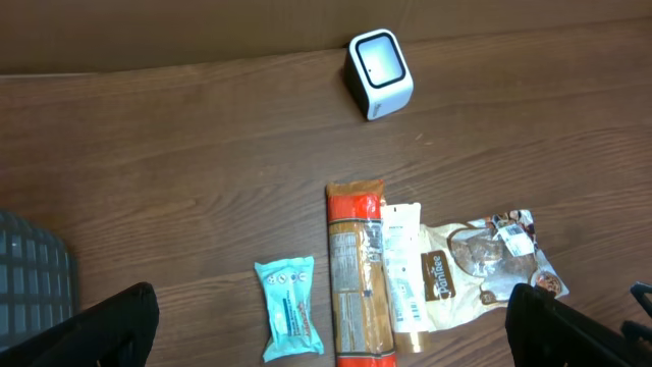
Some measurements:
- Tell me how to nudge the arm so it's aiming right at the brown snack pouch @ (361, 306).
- Move 4.6 centimeters right and 27.6 centimeters down to align with the brown snack pouch @ (361, 306).
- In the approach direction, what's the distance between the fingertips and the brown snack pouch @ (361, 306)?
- 26.1 centimeters.
